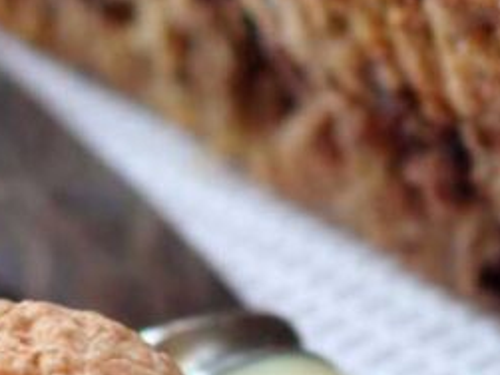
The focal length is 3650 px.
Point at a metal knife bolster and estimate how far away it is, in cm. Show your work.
Position in the image: (222, 342)
Opposite edges: (156, 350), (295, 334)
Span in the image = √((295 - 156)² + (350 - 334)²) = 140 px
Real span ≈ 1.1 cm
Distance = focal length · real span / span in the image = 3650 · 1.1 / 140 = 28.7 cm
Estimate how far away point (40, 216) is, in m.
0.320
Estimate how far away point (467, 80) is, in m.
0.296
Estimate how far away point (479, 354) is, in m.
0.308
